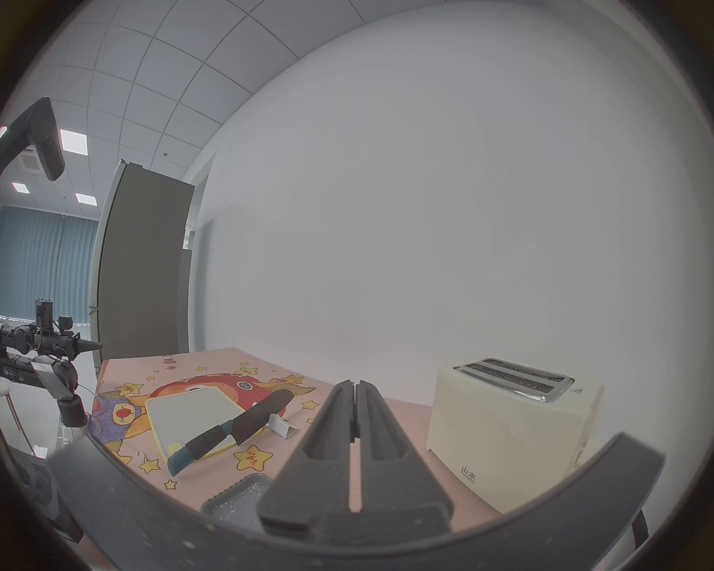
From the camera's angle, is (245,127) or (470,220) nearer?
(470,220)

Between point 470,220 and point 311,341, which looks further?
point 311,341

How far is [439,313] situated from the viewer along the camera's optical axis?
0.42 m

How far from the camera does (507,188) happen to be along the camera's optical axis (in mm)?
356

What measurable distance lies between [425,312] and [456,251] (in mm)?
157

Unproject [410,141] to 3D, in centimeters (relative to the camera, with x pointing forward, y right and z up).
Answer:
(47.8, 15.8, 41.8)

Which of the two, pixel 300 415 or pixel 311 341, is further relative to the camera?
pixel 311 341

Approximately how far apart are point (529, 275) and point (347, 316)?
0.46 m

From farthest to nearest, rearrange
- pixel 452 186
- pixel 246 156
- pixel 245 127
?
pixel 245 127 → pixel 246 156 → pixel 452 186

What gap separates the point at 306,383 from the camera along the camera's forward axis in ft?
1.74

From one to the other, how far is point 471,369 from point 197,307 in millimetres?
1559

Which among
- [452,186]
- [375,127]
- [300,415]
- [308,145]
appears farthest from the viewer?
[308,145]

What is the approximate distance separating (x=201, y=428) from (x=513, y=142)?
947 mm

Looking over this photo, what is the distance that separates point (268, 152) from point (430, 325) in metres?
1.11

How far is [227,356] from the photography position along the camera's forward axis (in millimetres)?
692

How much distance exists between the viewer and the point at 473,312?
0.38 meters

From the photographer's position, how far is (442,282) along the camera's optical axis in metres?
0.42

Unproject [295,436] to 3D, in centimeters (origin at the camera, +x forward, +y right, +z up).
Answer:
(29.0, -11.2, -28.2)

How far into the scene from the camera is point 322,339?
57.0 centimetres

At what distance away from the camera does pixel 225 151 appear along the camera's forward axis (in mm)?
1250

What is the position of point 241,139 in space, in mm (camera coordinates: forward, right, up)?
(1109, -871, 1088)

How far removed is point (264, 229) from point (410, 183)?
24.17 inches

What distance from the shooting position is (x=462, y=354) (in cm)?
38.2
